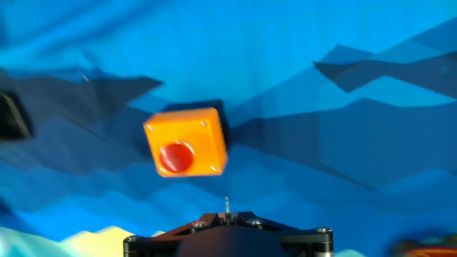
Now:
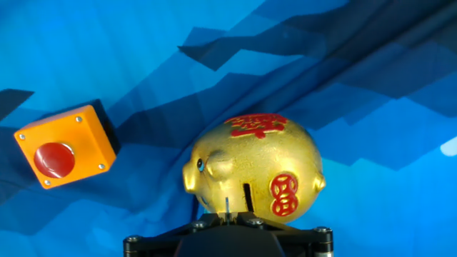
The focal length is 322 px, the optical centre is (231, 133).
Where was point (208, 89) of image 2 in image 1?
[335, 110]
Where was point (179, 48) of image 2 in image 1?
[314, 64]
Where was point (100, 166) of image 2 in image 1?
[213, 168]
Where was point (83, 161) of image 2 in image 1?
[200, 162]
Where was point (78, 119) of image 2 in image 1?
[203, 124]
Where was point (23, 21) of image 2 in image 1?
[166, 14]
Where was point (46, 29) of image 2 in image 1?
[186, 25]
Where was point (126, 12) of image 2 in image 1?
[269, 19]
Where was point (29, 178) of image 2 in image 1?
[146, 157]
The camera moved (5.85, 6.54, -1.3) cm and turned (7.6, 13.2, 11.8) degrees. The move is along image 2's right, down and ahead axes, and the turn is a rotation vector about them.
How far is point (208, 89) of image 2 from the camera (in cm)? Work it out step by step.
In image 1: (335, 110)
Lens distortion: small
With the camera's turn undone = (335, 110) rotated by (-7.6, -13.2, -11.8) degrees = (255, 140)
Shift in y = 140 − 89 = 51 px
Pixels from centre = 140 − 133 = 7 px
Depth = (focal length × move down − pixels from centre × move ahead) / shift = (322 × 6.54 − 7 × (-1.3)) / 51 = (2105.88 − (-9.1)) / 51 = 2114.98 / 51 = 41.5 cm
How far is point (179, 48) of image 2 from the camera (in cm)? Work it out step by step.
In image 1: (314, 64)
Lens distortion: small
With the camera's turn undone = (314, 64) rotated by (-7.6, -13.2, -11.8) degrees = (227, 102)
Shift in y = 102 − 48 = 54 px
Pixels from centre = 102 − 133 = -31 px
Depth = (focal length × move down − pixels from centre × move ahead) / shift = (322 × 6.54 − (-31) × (-1.3)) / 54 = (2105.88 − 40.3) / 54 = 2065.58 / 54 = 38.3 cm
